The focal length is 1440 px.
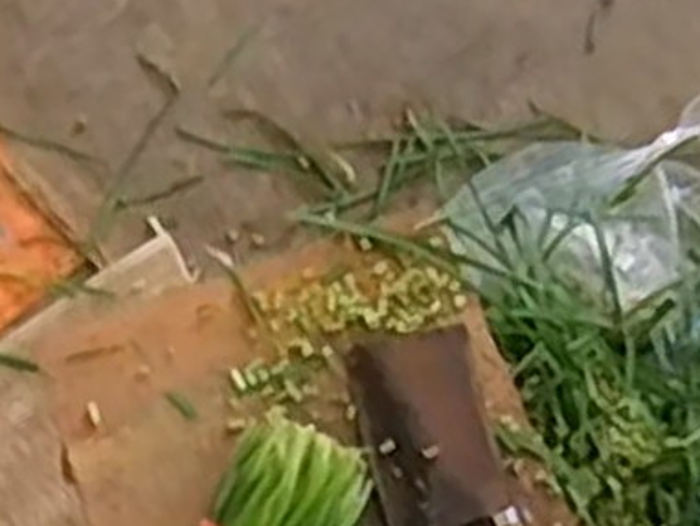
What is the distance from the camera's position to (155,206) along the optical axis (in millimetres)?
1531

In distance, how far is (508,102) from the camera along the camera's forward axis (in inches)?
61.49

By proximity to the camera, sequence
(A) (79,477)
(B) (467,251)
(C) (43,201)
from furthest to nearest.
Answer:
1. (C) (43,201)
2. (B) (467,251)
3. (A) (79,477)

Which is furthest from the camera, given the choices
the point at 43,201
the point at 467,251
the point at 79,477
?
the point at 43,201

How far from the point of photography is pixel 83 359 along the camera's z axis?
1.120 m

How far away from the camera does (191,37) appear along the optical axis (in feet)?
5.230

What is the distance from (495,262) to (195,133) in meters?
0.457

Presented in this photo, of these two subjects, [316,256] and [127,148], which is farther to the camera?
[127,148]

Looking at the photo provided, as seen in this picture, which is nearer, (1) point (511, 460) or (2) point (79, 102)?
(1) point (511, 460)

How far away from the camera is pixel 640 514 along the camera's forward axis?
46.98 inches

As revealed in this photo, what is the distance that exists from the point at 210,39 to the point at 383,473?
67.5 centimetres

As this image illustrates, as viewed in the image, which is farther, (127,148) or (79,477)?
(127,148)

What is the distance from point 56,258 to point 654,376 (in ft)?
1.976

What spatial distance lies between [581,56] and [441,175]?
0.258m

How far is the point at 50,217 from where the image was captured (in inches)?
57.82

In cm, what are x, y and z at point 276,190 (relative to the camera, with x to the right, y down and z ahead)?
(-7.6, -7.6, 150.7)

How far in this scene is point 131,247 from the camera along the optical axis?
1.508m

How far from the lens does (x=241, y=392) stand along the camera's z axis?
1.131m

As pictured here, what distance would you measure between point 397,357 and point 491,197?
23.8cm

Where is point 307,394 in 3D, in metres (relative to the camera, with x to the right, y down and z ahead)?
(-0.033, 0.103, 1.134)

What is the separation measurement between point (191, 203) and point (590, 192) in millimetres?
433

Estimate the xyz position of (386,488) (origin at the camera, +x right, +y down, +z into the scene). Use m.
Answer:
(0.028, 0.170, 1.084)

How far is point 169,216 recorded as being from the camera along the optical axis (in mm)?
1522
